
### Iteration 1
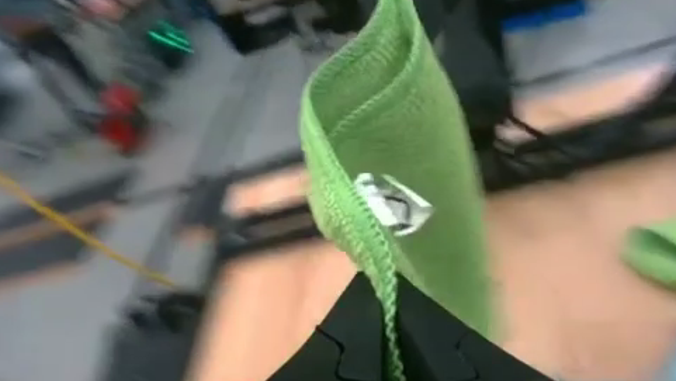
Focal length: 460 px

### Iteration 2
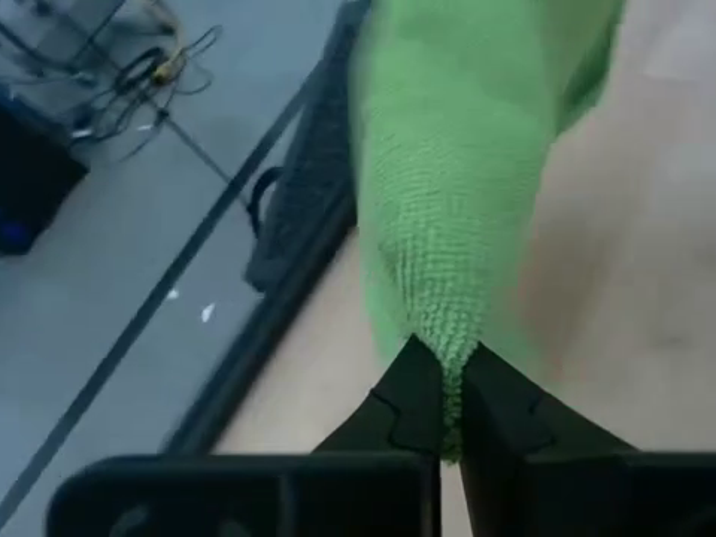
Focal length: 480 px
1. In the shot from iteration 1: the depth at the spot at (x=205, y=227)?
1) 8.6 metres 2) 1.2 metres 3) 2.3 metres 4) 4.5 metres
3) 2.3 metres

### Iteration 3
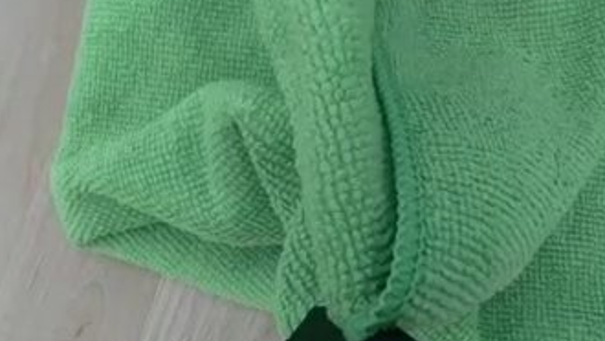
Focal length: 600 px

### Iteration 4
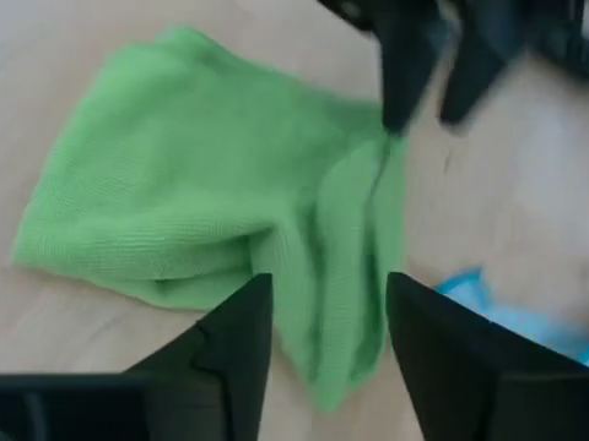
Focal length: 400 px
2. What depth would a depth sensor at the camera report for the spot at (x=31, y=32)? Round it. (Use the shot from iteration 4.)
0.2 metres

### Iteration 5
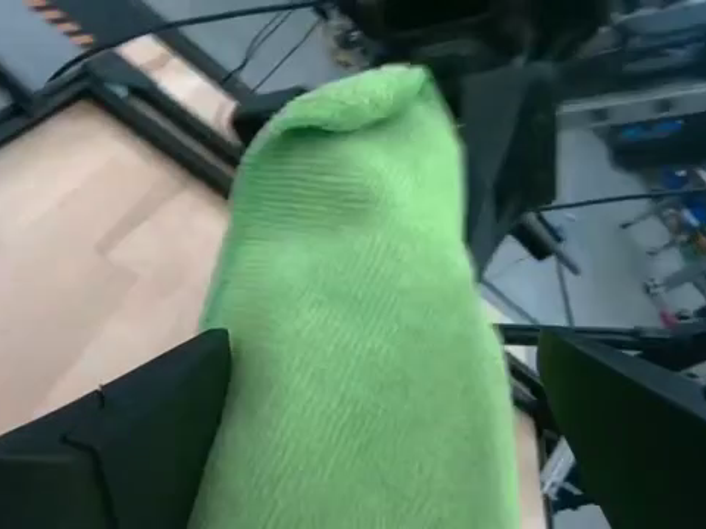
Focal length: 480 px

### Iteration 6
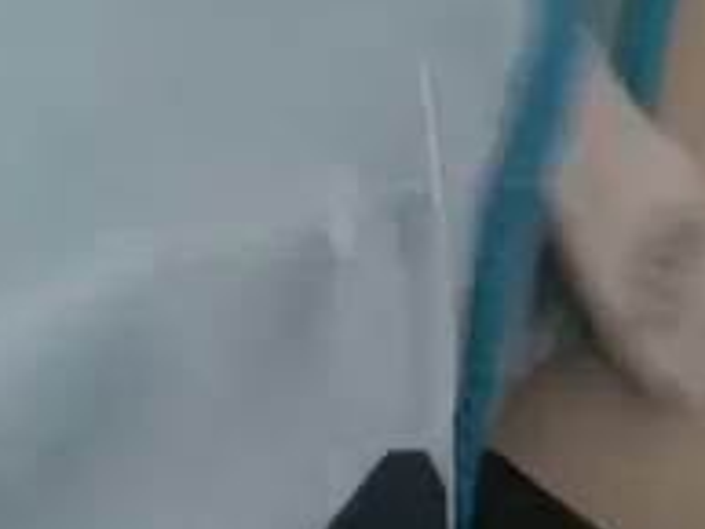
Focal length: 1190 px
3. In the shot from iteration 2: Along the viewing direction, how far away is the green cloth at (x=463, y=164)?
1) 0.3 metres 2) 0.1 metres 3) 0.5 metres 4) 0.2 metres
2) 0.1 metres
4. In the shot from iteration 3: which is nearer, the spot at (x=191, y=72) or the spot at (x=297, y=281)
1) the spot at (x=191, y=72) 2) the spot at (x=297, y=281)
2) the spot at (x=297, y=281)
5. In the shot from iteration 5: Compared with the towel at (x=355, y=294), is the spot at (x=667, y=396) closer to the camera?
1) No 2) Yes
2) Yes
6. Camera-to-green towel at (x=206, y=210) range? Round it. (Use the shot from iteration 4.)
0.2 metres
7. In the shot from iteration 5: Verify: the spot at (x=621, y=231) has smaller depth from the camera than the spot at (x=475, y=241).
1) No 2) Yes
1) No
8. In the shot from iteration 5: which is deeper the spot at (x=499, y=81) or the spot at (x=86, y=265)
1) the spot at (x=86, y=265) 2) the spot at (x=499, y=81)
1) the spot at (x=86, y=265)
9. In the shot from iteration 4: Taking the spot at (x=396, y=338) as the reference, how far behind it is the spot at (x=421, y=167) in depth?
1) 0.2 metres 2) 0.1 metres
1) 0.2 metres
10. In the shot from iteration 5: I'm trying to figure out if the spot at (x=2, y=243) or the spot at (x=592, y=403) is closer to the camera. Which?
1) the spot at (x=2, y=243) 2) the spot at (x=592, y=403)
2) the spot at (x=592, y=403)
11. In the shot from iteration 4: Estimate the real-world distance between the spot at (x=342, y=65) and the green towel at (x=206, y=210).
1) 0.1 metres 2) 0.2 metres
2) 0.2 metres
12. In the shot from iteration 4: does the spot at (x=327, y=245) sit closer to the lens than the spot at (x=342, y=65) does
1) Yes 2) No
1) Yes
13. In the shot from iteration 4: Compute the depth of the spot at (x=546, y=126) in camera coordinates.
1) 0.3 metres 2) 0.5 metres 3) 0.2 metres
1) 0.3 metres
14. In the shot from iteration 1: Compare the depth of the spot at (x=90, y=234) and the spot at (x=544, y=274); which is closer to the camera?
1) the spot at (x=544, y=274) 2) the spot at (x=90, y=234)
1) the spot at (x=544, y=274)
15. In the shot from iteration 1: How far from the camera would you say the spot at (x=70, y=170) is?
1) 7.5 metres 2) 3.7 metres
2) 3.7 metres
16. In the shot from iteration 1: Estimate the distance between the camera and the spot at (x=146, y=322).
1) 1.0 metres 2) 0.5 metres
1) 1.0 metres
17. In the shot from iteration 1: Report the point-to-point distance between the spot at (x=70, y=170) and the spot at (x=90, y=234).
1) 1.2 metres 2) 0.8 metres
1) 1.2 metres
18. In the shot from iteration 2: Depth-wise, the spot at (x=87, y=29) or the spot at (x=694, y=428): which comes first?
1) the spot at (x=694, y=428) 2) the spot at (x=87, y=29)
1) the spot at (x=694, y=428)
